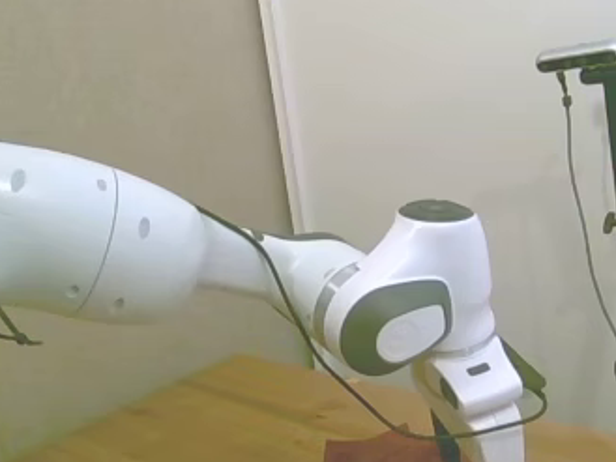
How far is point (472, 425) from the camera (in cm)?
66.2
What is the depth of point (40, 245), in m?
0.443
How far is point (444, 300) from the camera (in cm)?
62.8
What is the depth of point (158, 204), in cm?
48.9
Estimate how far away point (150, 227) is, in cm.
47.8
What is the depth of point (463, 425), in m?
0.712
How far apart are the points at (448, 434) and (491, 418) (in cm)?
16.8
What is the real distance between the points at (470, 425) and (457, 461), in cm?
19.5
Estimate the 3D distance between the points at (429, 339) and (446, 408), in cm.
14.9
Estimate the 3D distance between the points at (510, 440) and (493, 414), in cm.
2.8
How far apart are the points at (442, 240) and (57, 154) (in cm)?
31.7
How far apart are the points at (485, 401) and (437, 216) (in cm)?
17.1
